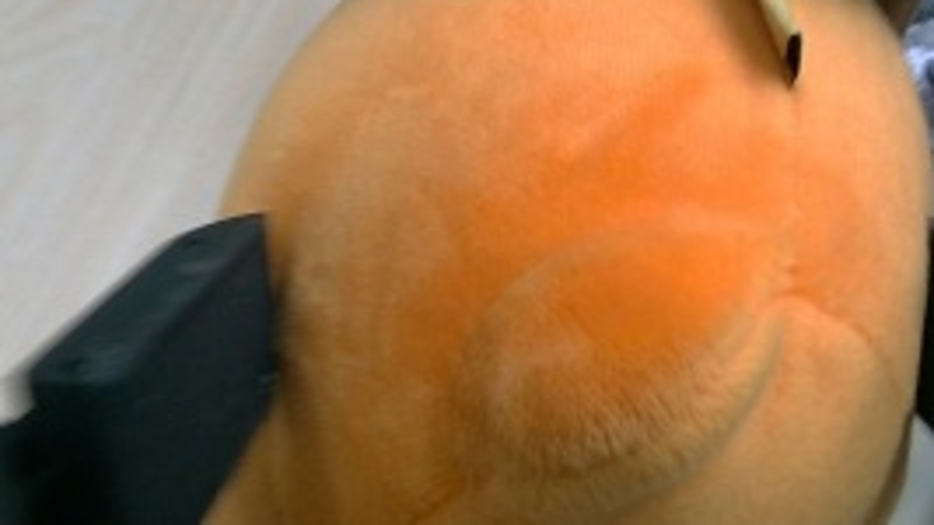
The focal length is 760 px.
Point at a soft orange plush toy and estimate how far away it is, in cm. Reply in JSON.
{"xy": [603, 211], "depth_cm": 7.4}
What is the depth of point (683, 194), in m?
0.075
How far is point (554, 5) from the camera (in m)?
0.094
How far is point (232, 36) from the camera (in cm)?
24.3
